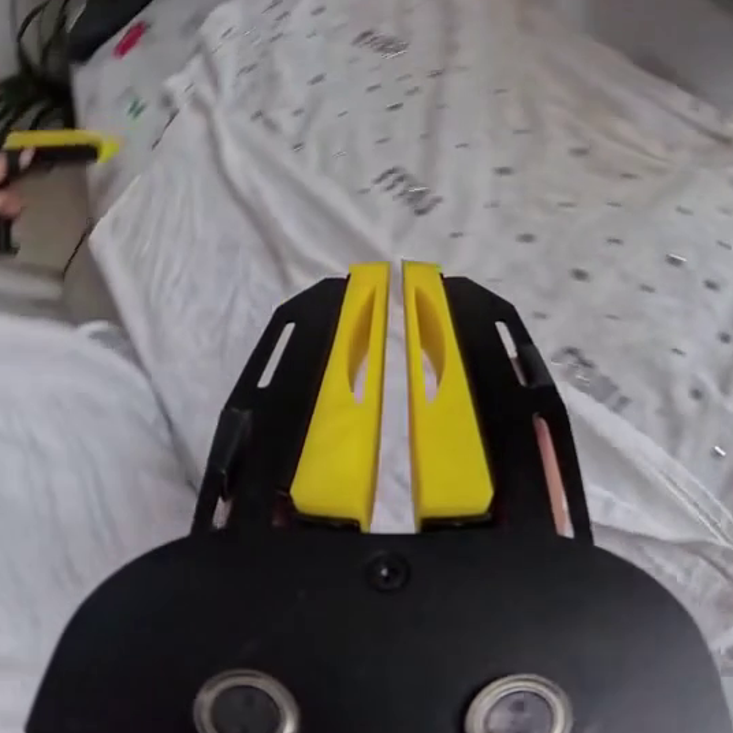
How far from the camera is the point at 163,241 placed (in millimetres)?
316

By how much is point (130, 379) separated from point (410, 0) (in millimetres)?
394

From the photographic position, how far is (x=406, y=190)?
22.9 centimetres

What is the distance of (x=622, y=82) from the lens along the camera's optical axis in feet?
0.554

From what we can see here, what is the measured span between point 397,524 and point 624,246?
21.4 centimetres

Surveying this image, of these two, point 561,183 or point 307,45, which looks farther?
point 307,45

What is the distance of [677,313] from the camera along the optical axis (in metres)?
0.171

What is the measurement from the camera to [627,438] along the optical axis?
18.2 cm

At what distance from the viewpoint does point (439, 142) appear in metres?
0.218

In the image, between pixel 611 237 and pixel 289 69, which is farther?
pixel 289 69

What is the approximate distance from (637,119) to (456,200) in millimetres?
134

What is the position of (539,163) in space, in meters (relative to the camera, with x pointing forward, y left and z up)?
(0.195, -0.107, 0.118)

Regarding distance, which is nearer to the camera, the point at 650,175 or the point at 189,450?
the point at 650,175

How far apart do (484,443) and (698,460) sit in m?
0.194

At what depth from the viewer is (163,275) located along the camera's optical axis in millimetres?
313

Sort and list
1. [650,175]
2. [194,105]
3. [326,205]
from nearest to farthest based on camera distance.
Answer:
[650,175] → [326,205] → [194,105]

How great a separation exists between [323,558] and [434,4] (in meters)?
0.348

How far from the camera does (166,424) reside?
0.301 meters

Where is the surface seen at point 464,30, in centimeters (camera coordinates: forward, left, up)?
(20.3, -7.3, 24.1)

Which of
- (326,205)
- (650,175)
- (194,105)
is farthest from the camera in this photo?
(194,105)

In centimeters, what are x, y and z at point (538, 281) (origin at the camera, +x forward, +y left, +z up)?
(20.1, -9.8, 4.5)

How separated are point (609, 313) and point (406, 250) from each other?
127 millimetres

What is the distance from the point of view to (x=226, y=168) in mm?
290
